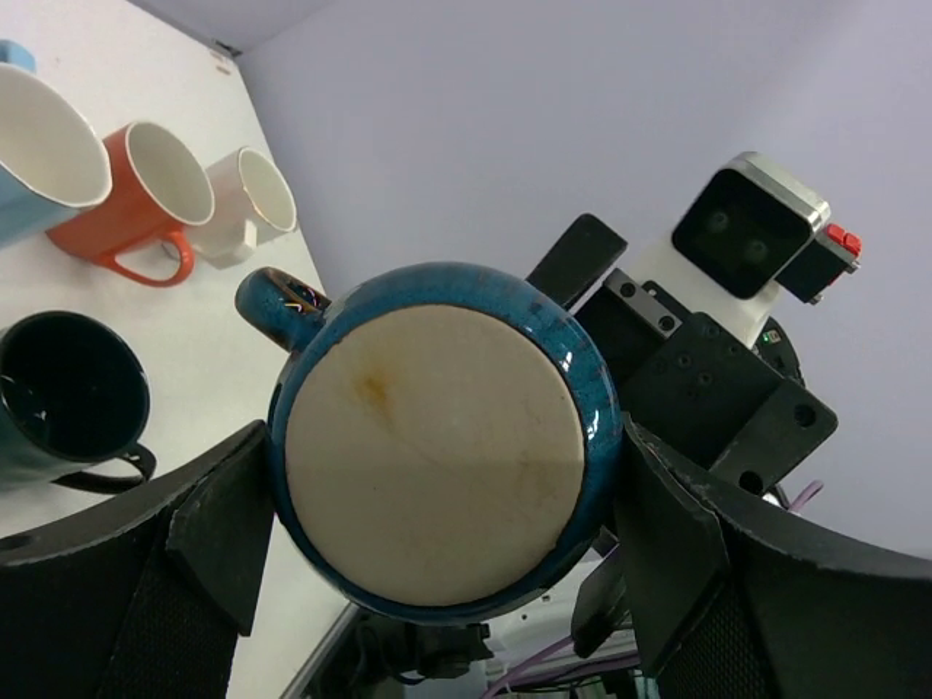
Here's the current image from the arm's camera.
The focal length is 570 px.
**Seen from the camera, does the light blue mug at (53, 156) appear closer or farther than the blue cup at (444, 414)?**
farther

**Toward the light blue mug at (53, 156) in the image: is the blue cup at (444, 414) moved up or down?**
up

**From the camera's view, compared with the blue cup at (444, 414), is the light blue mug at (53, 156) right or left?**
left

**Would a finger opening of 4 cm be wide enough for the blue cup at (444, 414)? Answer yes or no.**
no

